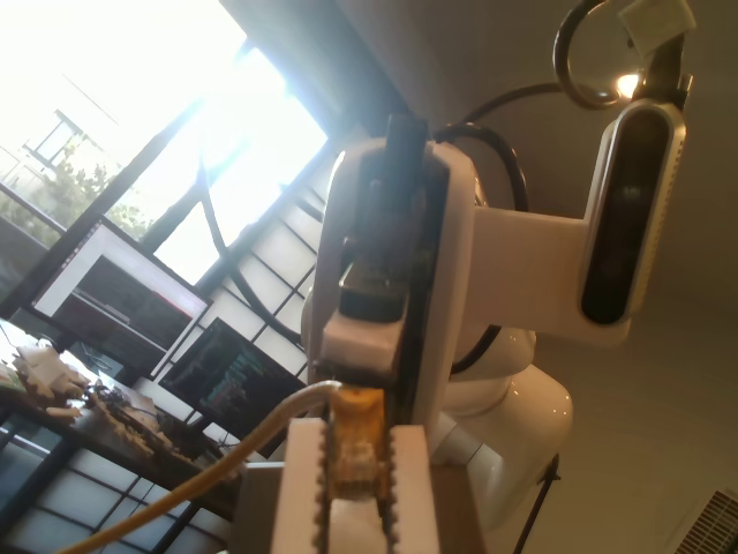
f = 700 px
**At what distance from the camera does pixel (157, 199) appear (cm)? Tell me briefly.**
In camera coordinates, pixel (157, 199) has a depth of 292.0 cm.

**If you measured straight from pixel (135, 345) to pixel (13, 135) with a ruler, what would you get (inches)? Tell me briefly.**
Going straight from pixel (135, 345) to pixel (13, 135) covers 36.7 in.

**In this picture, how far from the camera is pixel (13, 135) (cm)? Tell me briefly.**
In camera coordinates, pixel (13, 135) has a depth of 264.3 cm.

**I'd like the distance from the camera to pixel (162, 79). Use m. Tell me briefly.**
From the lens, pixel (162, 79) is about 2.942 m away.

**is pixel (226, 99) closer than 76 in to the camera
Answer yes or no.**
no

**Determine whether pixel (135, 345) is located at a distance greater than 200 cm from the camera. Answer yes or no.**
yes

